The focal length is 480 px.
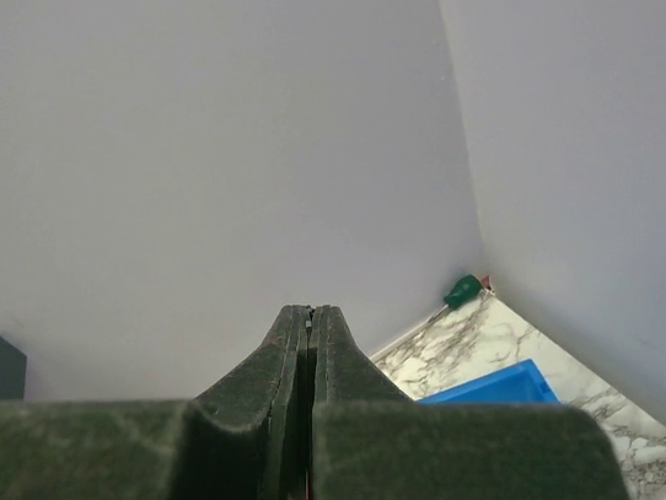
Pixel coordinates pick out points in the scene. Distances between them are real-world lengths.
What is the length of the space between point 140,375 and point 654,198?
1.829 ft

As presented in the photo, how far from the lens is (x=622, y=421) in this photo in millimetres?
531

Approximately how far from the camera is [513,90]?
0.49 m

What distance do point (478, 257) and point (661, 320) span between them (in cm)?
28.3

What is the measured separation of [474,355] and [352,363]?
1.984 ft

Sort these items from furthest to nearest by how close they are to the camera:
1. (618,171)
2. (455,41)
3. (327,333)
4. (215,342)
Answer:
(215,342) → (455,41) → (618,171) → (327,333)

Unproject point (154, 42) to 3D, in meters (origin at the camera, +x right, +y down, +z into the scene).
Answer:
(-0.155, -0.180, 0.417)

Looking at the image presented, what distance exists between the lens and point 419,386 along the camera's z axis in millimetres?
648

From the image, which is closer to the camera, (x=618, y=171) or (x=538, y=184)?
(x=618, y=171)

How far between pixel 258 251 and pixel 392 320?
0.25 metres

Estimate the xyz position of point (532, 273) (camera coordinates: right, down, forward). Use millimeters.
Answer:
(267, 31, 643)

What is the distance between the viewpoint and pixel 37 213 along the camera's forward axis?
43.7 centimetres

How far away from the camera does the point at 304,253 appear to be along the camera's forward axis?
0.59m

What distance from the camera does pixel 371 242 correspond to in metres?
0.62

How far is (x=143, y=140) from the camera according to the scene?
449mm

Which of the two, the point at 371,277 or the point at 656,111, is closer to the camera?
the point at 656,111

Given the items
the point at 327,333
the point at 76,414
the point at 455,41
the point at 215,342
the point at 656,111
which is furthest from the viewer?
the point at 215,342

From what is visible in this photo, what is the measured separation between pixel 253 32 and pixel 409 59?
0.18 metres

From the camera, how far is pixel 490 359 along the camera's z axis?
64.4cm

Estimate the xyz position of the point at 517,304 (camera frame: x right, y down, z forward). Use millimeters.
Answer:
(278, 81, 722)

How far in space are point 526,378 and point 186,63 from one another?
45.6cm

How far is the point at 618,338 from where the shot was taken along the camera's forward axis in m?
0.55
